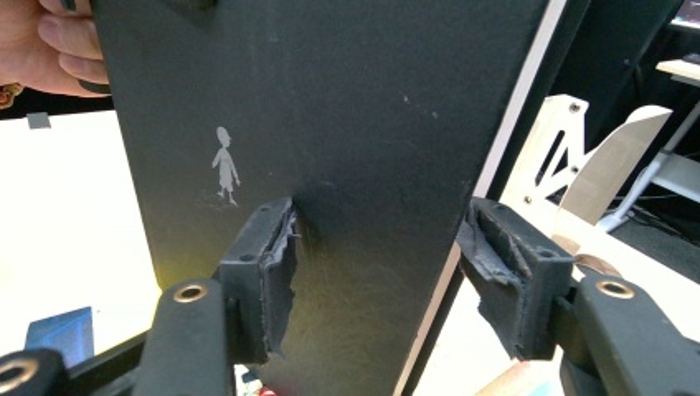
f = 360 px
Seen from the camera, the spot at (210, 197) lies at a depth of 155 millimetres.
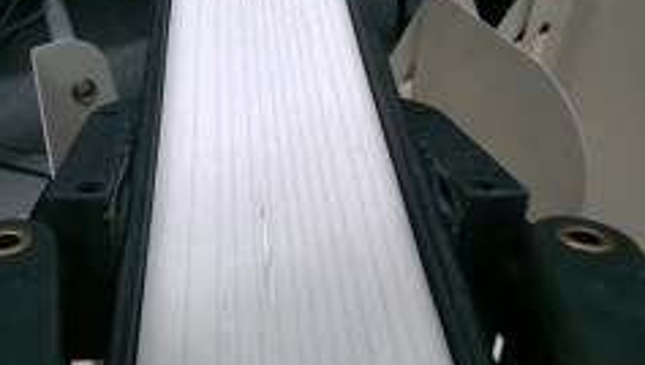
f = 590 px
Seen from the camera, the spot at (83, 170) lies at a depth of 76 millimetres.
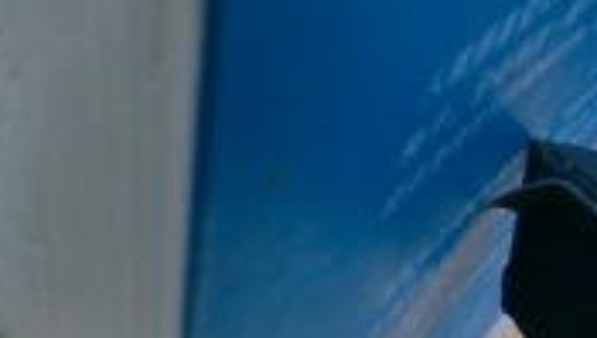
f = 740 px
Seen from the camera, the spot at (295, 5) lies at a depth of 39 millimetres.
